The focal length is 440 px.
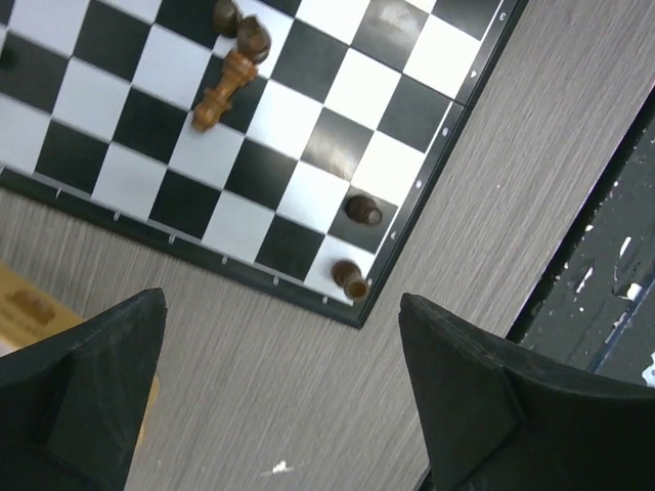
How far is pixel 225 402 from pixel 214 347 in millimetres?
41

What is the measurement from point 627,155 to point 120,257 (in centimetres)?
31.9

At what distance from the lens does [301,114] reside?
0.236 meters

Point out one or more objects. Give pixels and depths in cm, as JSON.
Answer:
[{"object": "board", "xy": [90, 97], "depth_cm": 21.6}]

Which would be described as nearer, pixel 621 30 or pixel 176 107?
pixel 176 107

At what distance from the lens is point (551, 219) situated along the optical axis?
293 millimetres

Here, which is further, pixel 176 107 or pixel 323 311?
pixel 323 311

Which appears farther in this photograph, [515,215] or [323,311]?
[515,215]

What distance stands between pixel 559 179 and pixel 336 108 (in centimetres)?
15.1

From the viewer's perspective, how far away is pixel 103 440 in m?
0.097

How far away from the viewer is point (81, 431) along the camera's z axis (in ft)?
0.283

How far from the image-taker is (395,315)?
0.292 metres

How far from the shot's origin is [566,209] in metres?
0.293

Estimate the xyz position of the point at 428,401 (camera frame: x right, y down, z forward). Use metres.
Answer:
(0.027, 0.043, 0.123)

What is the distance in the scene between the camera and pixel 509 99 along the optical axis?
0.270m

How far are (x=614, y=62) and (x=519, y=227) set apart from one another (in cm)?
10.9

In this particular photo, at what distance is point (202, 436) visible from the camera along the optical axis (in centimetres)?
29.1

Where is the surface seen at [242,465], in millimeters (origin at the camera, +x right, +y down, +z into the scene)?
(-60, 153, 302)
